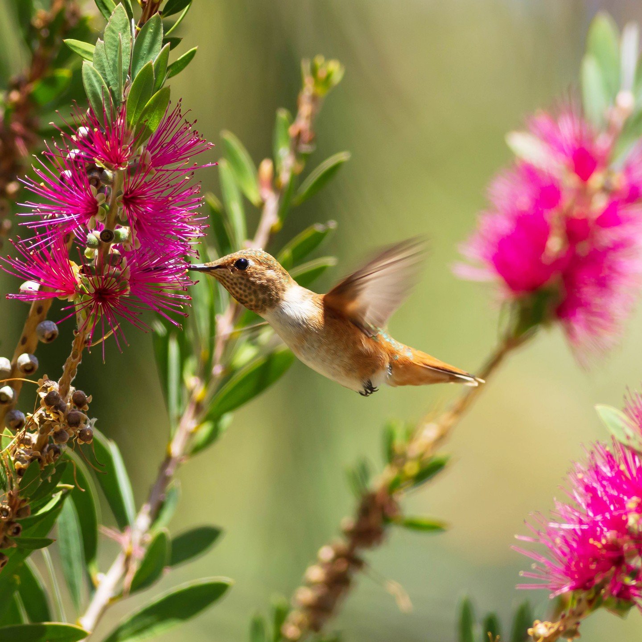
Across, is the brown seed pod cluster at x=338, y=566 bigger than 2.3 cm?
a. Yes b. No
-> b
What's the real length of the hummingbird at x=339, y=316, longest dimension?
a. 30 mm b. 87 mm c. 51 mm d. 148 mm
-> b
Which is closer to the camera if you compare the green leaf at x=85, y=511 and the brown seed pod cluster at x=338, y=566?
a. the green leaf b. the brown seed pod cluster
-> a
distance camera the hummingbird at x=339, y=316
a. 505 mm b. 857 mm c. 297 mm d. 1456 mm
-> c
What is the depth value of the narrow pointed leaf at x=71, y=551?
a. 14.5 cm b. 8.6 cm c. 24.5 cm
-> c
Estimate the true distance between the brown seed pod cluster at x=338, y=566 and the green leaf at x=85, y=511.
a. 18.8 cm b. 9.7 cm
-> b
